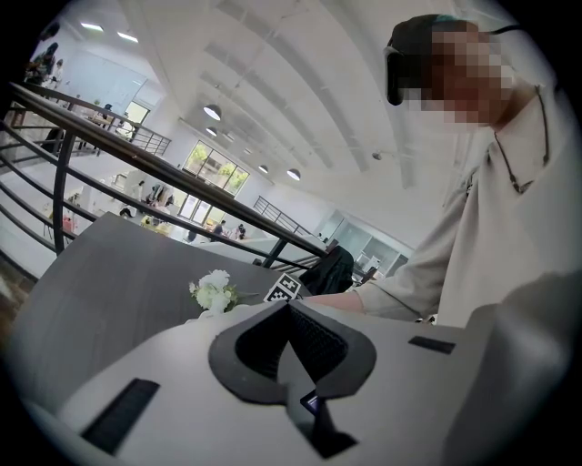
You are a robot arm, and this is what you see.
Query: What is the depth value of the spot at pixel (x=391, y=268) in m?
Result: Roughly 3.76 m
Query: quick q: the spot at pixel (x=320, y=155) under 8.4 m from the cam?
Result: Yes
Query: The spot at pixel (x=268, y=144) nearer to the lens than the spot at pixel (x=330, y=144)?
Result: No
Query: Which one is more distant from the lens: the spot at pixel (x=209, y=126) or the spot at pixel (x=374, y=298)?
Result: The spot at pixel (x=209, y=126)
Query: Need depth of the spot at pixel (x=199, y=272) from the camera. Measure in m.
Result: Roughly 0.47 m
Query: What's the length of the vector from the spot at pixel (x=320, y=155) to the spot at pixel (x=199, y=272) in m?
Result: Roughly 4.79 m
